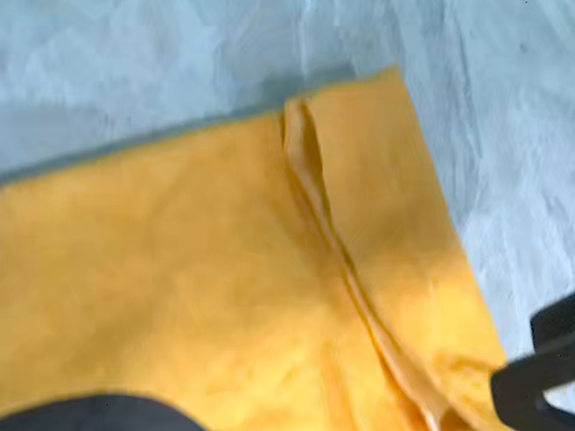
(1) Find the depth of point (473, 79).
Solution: About 37.5 centimetres
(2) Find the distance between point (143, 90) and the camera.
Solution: About 25.8 centimetres
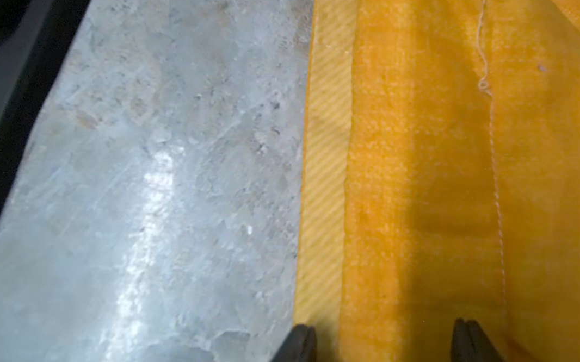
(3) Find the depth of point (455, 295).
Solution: About 9.7 centimetres
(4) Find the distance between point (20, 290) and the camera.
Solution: About 11.8 centimetres
